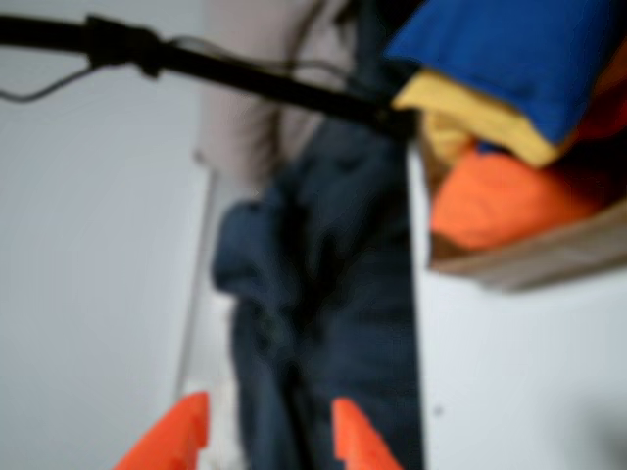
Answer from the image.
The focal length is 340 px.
[request] Assess if the box wall @ (528, 259) is at a larger distance from the camera than the bag @ (528, 48). Write 1 for yes and 0 for no.
[reply] 1
[request] Report the depth value at the surface at (147, 239).
[reply] 105.0 centimeters.
[request] Say the depth of the surface at (328, 444).
[reply] 45.2 centimeters.
